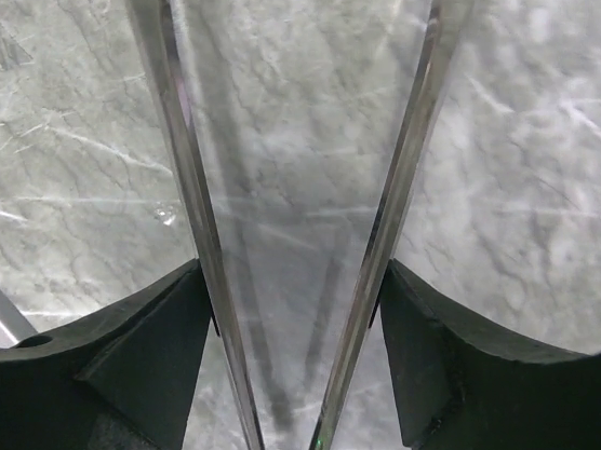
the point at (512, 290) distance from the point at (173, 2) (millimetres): 161
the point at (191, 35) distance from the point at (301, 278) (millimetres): 93
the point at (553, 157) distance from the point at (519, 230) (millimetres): 30
